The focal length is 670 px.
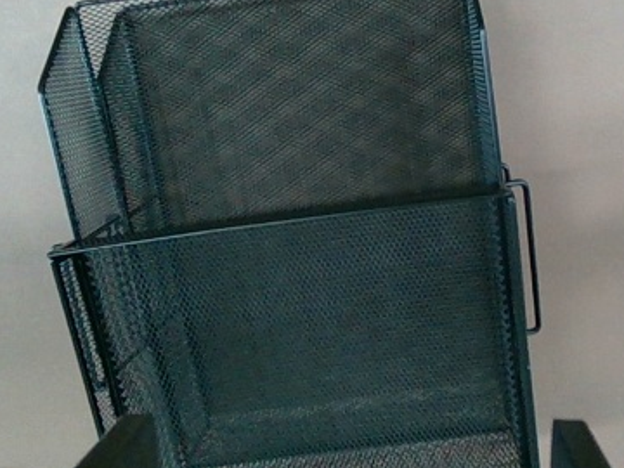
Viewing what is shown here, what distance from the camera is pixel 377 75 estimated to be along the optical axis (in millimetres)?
479

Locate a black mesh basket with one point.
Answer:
[305, 276]

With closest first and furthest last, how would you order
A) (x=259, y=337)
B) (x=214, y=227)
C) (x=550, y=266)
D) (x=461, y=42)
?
(x=214, y=227), (x=461, y=42), (x=550, y=266), (x=259, y=337)

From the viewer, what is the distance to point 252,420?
555 millimetres

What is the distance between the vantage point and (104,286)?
0.42 m

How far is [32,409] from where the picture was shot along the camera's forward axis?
0.58m

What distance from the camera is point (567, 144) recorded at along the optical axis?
0.47 meters

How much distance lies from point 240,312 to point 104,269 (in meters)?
0.14

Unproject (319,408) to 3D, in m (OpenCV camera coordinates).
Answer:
(0.008, 0.139, 0.550)

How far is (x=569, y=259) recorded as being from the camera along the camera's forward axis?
19.58 inches

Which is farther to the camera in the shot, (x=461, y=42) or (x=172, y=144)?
(x=172, y=144)

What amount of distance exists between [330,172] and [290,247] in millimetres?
65

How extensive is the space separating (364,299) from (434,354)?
7.1 cm

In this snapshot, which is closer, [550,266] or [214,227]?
[214,227]

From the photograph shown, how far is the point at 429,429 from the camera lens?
0.52 m

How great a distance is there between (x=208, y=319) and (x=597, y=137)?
0.33 m

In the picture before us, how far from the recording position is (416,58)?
472mm

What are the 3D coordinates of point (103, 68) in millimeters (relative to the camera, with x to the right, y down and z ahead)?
(-134, -108, 449)
